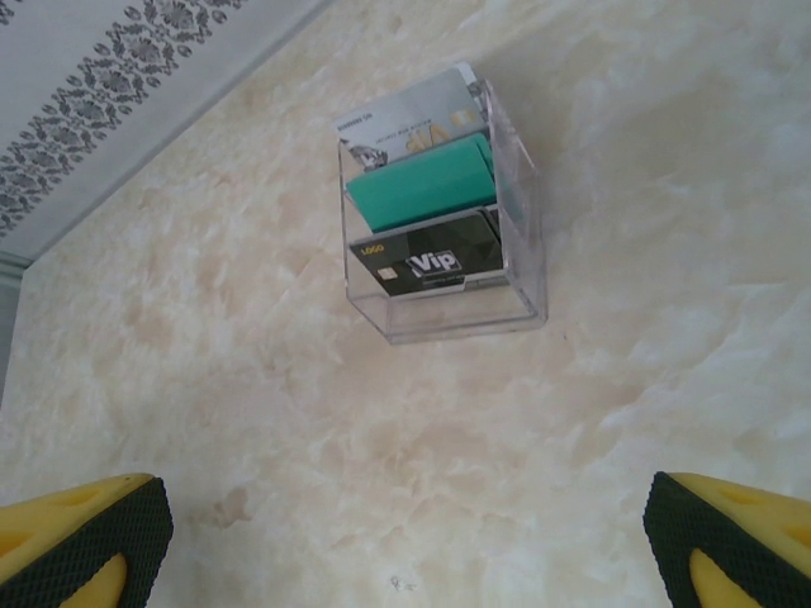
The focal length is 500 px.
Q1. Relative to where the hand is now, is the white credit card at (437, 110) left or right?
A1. Relative to my fingers, the white credit card at (437, 110) is on my right.

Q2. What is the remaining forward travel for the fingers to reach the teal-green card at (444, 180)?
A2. The along-axis distance from the fingertips to the teal-green card at (444, 180) works out to 20.0 centimeters.

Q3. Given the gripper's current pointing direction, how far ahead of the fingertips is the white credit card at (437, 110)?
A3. Looking down the gripper's axis, the fingertips are behind the white credit card at (437, 110) by 21.8 centimeters.

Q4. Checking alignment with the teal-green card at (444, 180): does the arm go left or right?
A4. Aligning the TCP with the teal-green card at (444, 180) requires a shift to the right.

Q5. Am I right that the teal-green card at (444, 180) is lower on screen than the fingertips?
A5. No.

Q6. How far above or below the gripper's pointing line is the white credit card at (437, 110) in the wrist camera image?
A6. Viewed through the wrist-mounted camera, the white credit card at (437, 110) is displaced vertically from the gripper's boresight by 5.2 centimeters up.

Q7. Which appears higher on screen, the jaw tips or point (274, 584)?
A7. In the frame, the jaw tips appear higher than point (274, 584).

